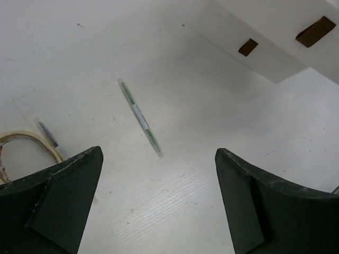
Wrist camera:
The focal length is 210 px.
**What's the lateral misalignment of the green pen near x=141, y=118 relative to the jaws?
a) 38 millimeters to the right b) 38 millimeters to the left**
b) 38 millimeters to the left

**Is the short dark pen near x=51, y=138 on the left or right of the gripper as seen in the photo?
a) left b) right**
a) left

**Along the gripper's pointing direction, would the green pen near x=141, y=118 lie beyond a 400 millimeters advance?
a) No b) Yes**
a) No

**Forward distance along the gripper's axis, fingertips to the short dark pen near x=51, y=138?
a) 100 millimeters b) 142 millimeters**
a) 100 millimeters

